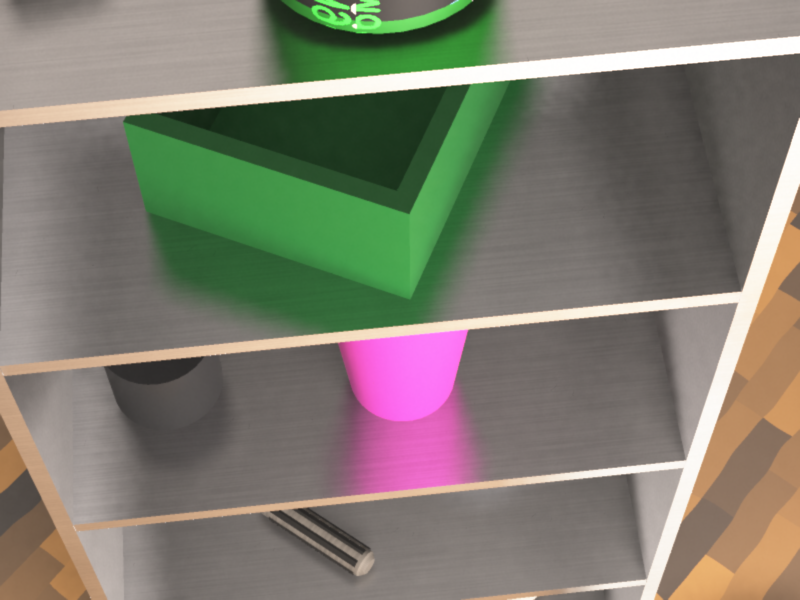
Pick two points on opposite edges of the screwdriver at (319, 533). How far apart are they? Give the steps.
Physical span ≈ 1.6 cm
Opposite edges: (311, 547), (328, 521)
Span in the image = sqrt((328 - 311)^2 + (547 - 521)^2) = 31 px
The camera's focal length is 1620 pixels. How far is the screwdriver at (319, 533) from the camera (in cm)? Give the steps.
Distance from the camera = focal length * physical span / span in the image = 1620 * 1.6 / 31 = 83.6 cm
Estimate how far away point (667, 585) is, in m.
1.015
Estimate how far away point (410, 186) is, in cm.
56.0
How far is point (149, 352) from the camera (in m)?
0.593
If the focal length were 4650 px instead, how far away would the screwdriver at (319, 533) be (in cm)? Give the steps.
Distance from the camera = focal length * physical span / span in the image = 4650 * 1.6 / 31 = 240.0 cm
